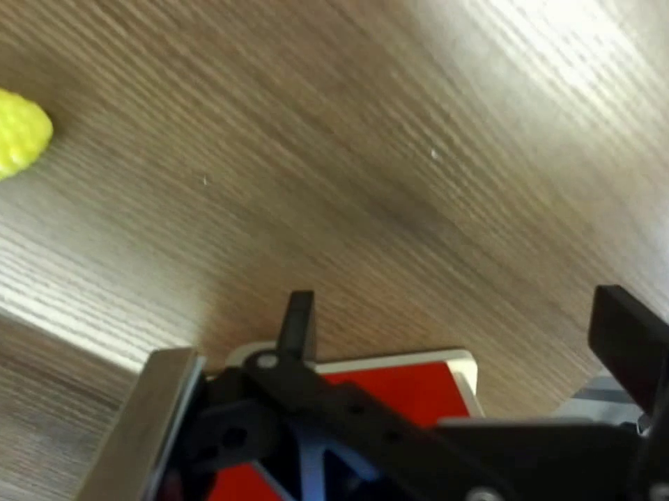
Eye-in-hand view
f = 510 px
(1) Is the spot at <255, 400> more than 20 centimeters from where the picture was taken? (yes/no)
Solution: no
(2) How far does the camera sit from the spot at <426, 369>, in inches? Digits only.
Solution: 9.4
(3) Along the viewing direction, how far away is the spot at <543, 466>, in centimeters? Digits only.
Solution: 8.3
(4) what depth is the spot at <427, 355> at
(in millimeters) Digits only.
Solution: 245
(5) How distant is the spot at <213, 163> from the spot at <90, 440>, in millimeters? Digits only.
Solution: 161
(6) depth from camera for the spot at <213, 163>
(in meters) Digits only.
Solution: 0.205
